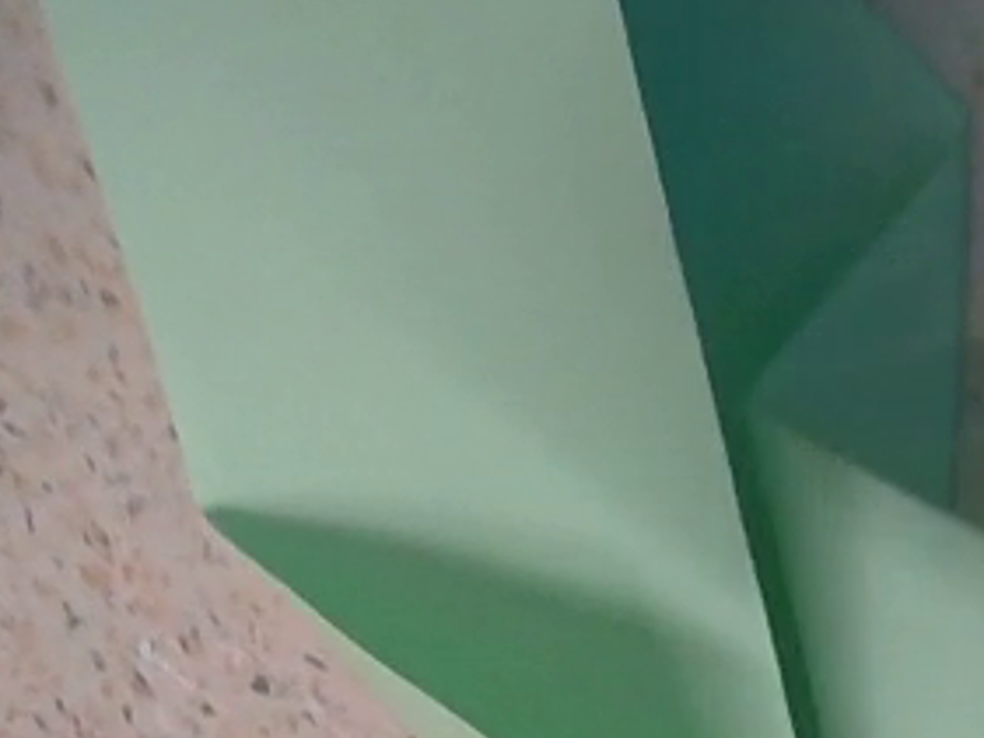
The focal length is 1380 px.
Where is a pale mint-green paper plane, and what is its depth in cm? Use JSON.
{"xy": [593, 596], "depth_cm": 14.8}
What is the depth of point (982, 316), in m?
0.149
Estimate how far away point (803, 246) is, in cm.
14.3
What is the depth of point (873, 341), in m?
0.146
